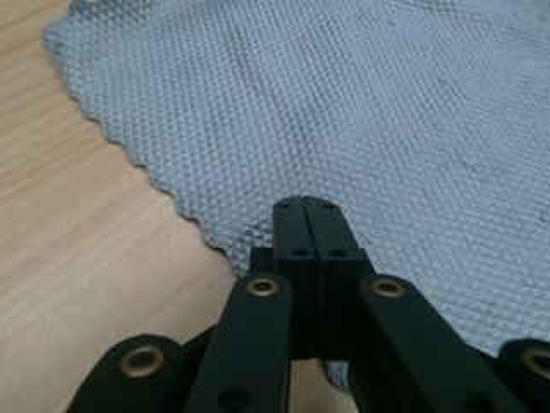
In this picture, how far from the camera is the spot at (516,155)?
14.5 cm.
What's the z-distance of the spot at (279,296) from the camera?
6.8 cm.
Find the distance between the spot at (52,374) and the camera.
9.4 cm.
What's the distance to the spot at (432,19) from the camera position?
17.3 cm.
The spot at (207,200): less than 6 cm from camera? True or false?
False.
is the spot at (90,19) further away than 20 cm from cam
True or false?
False.
